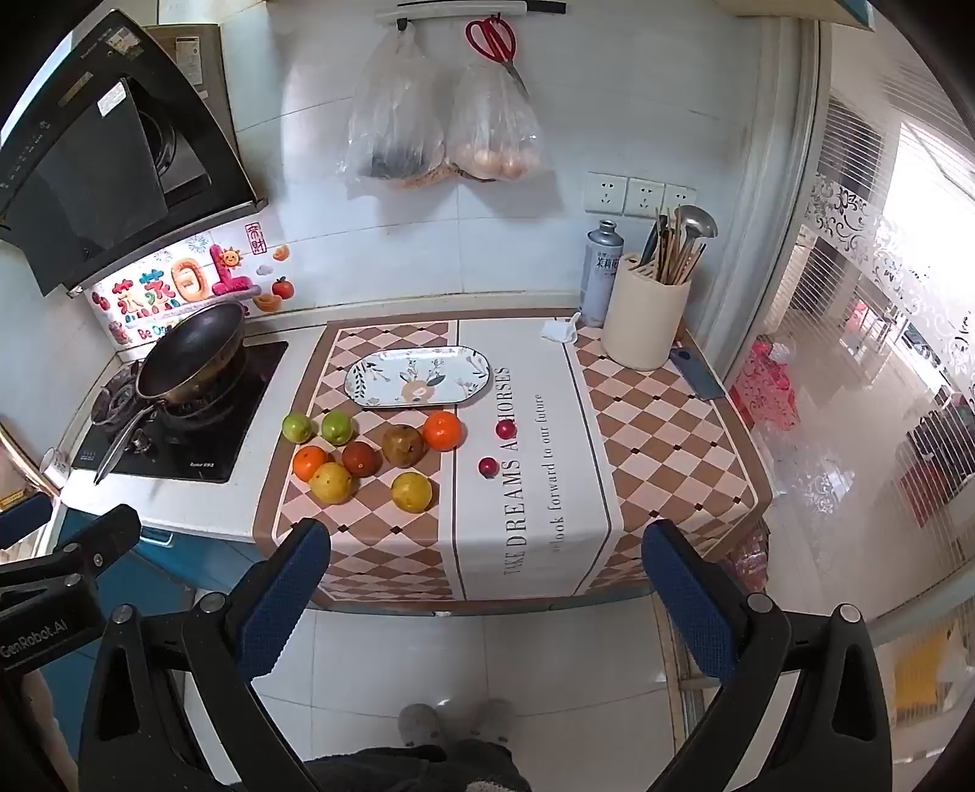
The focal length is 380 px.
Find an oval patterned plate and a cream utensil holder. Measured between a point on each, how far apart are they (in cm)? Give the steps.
Oval patterned plate: at (425, 375), depth ≈ 72.0 cm
Cream utensil holder: at (645, 312), depth ≈ 63.3 cm
Offset across the image ≈ 42.7 cm
Depth offset = 72.0 - 63.3 = 8.7 cm
Total distance = √(offset across the image² + depth offset²) = √(42.7² + 8.7²) = 43.6 cm
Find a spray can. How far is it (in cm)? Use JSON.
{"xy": [604, 245], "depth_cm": 67.8}
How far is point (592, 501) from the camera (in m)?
0.539
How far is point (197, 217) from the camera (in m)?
0.532
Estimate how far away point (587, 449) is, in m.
0.604
